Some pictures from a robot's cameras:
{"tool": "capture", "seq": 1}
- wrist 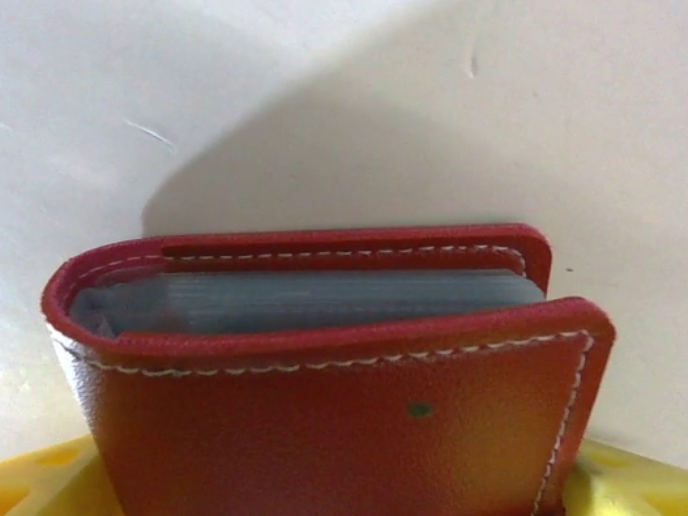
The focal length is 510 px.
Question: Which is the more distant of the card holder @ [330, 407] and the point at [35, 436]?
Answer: point at [35, 436]

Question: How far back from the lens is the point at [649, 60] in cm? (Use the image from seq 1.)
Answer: 6.7

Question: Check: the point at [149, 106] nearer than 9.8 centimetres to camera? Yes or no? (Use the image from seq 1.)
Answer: Yes.

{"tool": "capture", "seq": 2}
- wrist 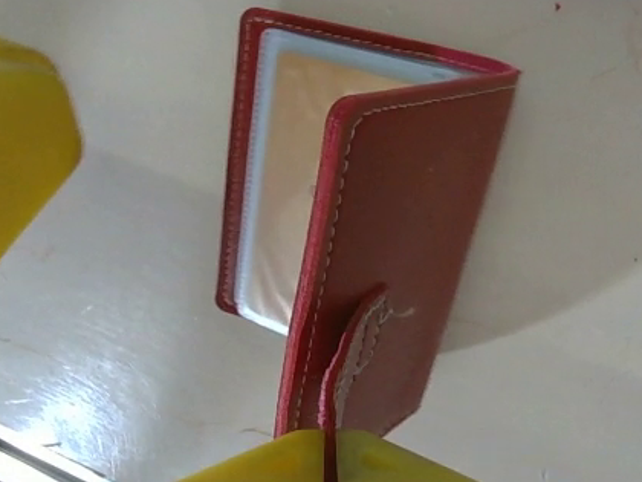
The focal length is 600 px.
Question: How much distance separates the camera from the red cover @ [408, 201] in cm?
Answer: 12.6

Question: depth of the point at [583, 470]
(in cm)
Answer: 19.3

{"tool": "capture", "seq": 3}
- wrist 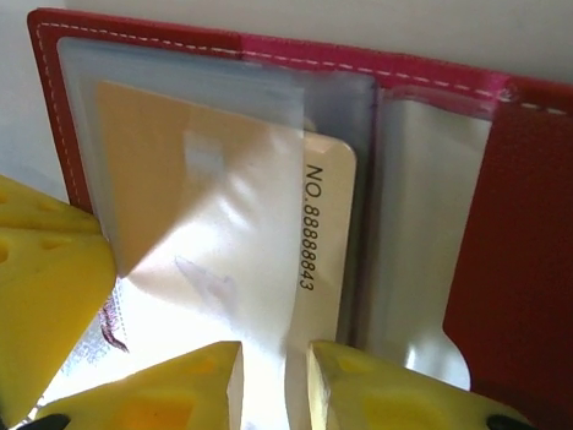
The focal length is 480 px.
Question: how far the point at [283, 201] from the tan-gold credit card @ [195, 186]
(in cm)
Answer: 2.0

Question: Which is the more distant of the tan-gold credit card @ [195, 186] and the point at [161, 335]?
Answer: point at [161, 335]

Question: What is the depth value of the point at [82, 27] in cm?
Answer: 9.8

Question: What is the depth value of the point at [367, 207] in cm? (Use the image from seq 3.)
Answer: 7.8

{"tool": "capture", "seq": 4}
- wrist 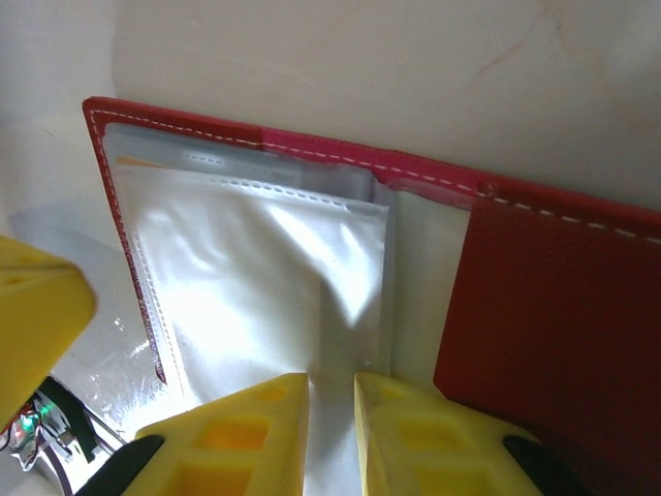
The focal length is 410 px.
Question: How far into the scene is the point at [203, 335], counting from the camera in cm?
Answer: 11.6

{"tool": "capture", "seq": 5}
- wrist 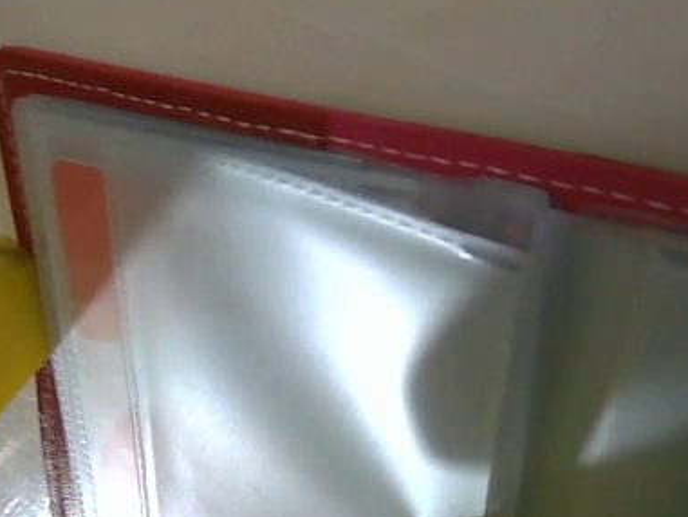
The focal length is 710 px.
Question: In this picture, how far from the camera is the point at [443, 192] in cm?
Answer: 7.6

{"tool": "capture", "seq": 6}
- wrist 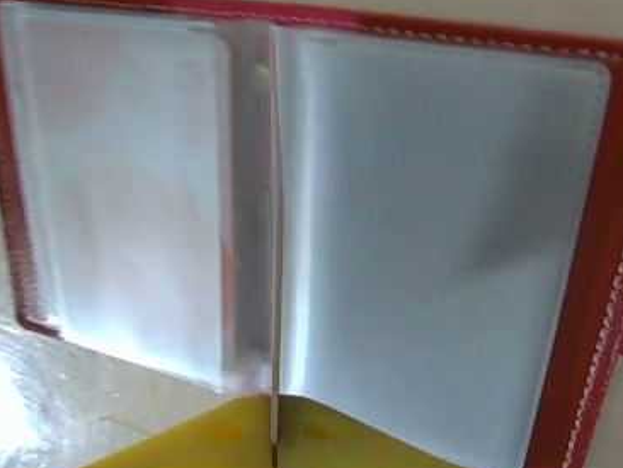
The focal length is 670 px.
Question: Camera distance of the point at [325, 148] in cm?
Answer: 13.5

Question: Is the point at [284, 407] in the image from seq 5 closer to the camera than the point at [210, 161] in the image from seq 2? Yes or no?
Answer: Yes.

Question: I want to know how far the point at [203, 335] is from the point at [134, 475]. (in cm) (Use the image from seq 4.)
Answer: 6.3

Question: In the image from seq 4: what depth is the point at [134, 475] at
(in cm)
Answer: 5.4

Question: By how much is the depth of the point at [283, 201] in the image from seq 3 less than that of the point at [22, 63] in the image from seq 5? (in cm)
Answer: 2.3

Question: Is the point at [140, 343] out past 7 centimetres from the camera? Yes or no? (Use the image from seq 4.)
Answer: Yes.

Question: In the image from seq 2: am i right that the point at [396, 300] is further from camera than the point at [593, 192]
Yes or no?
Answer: No.

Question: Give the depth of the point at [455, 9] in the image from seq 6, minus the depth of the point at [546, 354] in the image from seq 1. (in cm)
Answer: 6.0

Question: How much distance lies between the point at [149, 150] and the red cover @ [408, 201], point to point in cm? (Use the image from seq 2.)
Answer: 11.7

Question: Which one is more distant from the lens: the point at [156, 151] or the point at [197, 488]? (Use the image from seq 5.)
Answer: point at [197, 488]

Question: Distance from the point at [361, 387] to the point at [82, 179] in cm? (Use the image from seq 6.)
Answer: 8.4

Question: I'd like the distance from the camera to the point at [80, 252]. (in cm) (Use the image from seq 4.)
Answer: 16.1

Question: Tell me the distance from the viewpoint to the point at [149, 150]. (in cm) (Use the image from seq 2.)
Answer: 20.9

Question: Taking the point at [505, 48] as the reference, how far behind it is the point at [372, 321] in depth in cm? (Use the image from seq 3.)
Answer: 2.8

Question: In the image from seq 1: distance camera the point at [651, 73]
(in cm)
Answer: 6.7

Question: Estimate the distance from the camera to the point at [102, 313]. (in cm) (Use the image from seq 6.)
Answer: 18.2

